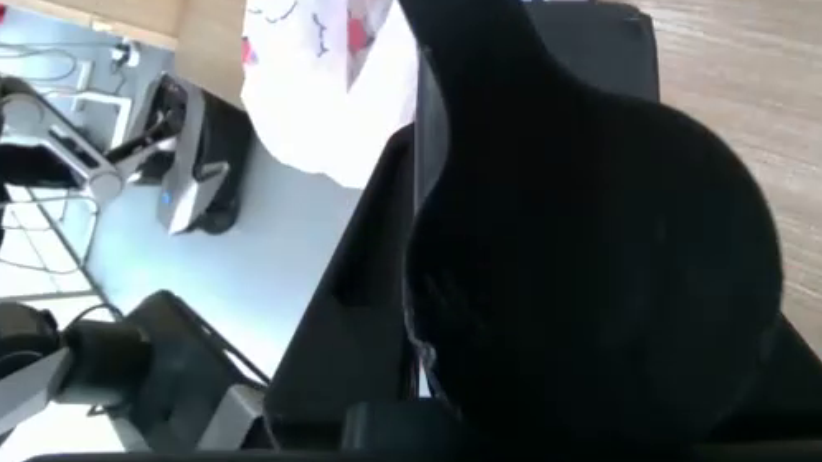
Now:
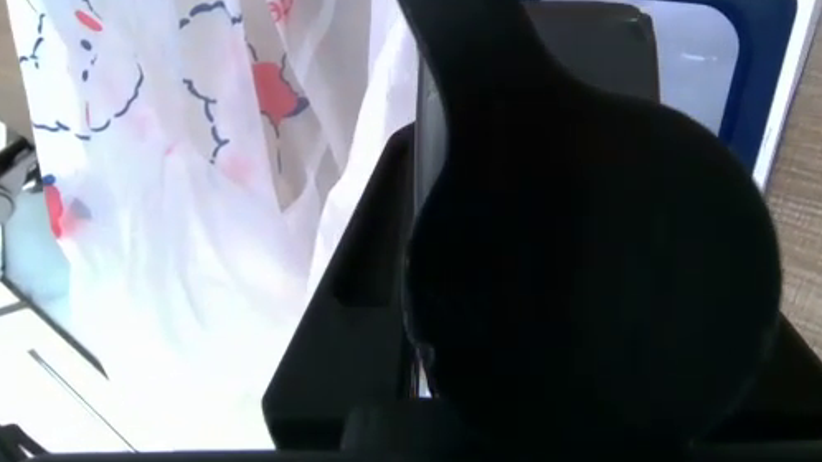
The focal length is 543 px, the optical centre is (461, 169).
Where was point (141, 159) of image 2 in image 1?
[286, 44]
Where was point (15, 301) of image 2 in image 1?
[87, 288]
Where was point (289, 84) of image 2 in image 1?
[365, 30]
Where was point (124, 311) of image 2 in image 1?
[262, 116]
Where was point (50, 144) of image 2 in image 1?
[251, 22]
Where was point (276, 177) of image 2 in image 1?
[348, 77]
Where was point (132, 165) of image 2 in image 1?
[282, 45]
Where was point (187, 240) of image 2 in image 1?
[298, 93]
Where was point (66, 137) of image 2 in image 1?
[259, 21]
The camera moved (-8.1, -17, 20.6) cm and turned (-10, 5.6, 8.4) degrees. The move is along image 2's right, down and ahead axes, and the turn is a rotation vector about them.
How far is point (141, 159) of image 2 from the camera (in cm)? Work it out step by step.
In image 1: (286, 44)
Lens distortion: small
Corrected for the turn = (286, 44) rotated by (10, -5.6, -8.4) degrees = (188, -34)
Disparity in y = -34 - 159 = -193 px
Pixels from centre = -34 - 169 = -203 px
Depth = (focal length * move down - pixels from centre * move ahead) / disparity = (543 * (-17) - (-203) * 20.6) / (-193) = (-9231 - (-4181.8)) / (-193) = -5049.2 / (-193) = 26.2 cm
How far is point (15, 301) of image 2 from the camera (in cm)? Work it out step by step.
In image 1: (87, 288)
Lens distortion: small
Corrected for the turn = (87, 288) rotated by (10, -5.6, -8.4) degrees = (33, 256)
Disparity in y = 256 - 301 = -45 px
Pixels from centre = 256 - 169 = 87 px
Depth = (focal length * move down - pixels from centre * move ahead) / disparity = (543 * (-17) - 87 * 20.6) / (-45) = (-9231 - 1792.2) / (-45) = -11023.2 / (-45) = 245.0 cm
